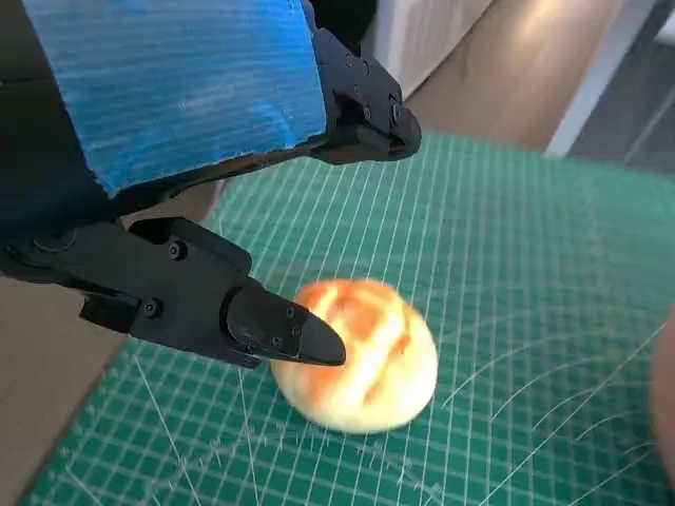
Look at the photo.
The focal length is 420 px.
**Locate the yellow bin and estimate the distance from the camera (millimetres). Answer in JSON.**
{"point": null, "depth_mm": null}

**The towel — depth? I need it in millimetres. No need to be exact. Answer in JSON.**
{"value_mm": null}

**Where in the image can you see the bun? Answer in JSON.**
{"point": [361, 355]}

